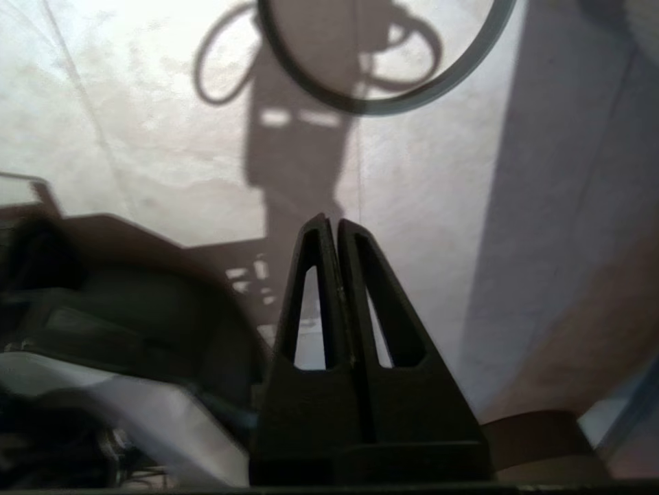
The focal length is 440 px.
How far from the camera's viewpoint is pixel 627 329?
839 millimetres

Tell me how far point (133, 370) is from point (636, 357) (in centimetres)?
93.3

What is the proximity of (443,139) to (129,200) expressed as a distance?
0.412 m

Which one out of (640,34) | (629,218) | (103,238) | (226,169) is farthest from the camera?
(629,218)

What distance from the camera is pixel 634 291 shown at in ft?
2.535

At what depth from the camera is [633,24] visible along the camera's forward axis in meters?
0.391

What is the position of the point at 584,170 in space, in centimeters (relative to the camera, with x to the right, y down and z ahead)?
(33.8, -10.2, 60.4)

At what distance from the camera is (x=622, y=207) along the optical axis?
65.1 cm

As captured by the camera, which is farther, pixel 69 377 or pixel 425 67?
pixel 425 67

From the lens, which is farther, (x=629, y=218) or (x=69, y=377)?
(x=629, y=218)

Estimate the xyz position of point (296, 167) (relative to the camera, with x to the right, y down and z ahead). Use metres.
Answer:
(-0.044, -0.102, 0.561)

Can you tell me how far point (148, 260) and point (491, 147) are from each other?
19.64 inches

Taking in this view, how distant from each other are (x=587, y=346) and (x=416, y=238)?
465mm

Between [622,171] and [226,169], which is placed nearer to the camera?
[226,169]

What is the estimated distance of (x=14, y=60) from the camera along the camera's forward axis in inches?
17.54

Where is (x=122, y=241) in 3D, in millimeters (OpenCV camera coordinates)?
(-296, -8, 610)

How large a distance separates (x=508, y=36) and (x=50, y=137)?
1.751 ft

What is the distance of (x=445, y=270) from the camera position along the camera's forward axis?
2.303 feet

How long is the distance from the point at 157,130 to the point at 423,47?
31.5cm

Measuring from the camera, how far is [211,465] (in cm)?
52.1

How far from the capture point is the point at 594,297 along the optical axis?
77.2 centimetres

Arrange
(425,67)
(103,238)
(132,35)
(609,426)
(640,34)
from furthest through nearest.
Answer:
(609,426) → (103,238) → (425,67) → (132,35) → (640,34)

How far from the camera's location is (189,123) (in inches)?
20.03
